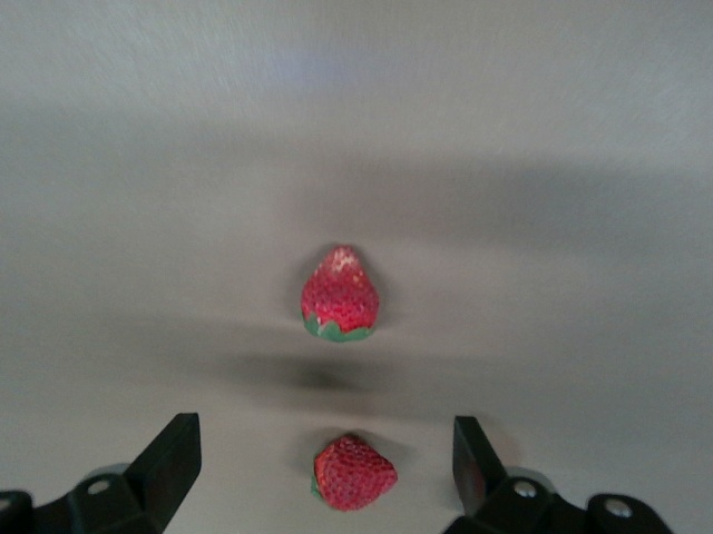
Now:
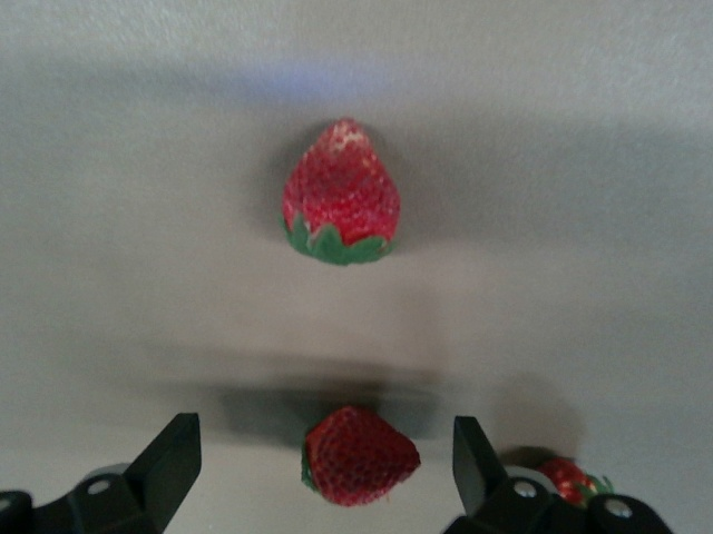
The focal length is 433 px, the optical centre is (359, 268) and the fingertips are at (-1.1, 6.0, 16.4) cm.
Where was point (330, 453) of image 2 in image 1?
[332, 473]
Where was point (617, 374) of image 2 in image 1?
[542, 411]
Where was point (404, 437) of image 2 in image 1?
[387, 461]
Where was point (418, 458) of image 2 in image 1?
[396, 477]
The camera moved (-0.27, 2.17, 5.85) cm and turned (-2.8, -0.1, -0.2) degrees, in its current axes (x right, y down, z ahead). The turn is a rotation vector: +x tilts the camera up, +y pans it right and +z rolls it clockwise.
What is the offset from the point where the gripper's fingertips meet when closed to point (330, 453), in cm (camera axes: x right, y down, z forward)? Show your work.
Same point in image 1: (332, 473)
Lens distortion: small
Without the rotation = (332, 473) rotated by (2.8, 0.1, 0.2) degrees = (333, 448)
Shift in y = 448 − 453 = -5 px, too small to triangulate
Estimated depth ≈ 13.8 cm
Right of the camera = (x − centre x) × depth / focal length = (330 − 359) × 13.8 / 433 = -0.9 cm
Down from the camera = (y − centre y) × depth / focal length = (453 − 268) × 13.8 / 433 = 5.9 cm
Offset = (right, down, depth) − fingertips = (-0.9, 5.9, 13.8) − (-1.1, 6.0, 16.4) = (0.2, -0.1, -2.6) cm
If I closed now, would that point be between the fingertips? maybe
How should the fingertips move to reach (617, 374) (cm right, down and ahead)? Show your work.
Same point in image 1: (542, 411)
Lens distortion: small
Without the rotation = (542, 411) rotated by (2.8, 0.1, 0.2) degrees = (540, 389)
Shift in x = 540 − 617 = -77 px
Pixels from centre = 540 − 359 = 181 px
Depth = (focal length × move right − pixels from centre × move ahead) / shift = (433 × (-0.27) − 181 × 5.85) / (-77) = (-116.91 − 1058.85) / (-77) = -1175.76 / (-77) = 15.3 cm
Right of the camera = (x − centre x) × depth / focal length = (617 − 359) × 15.3 / 433 = 9.1 cm
Down from the camera = (y − centre y) × depth / focal length = (374 − 268) × 15.3 / 433 = 3.7 cm
Offset = (right, down, depth) − fingertips = (9.1, 3.7, 15.3) − (-1.1, 6.0, 16.4) = (10.2, -2.3, -1.1) cm
If I closed now, would that point be between the fingertips? no
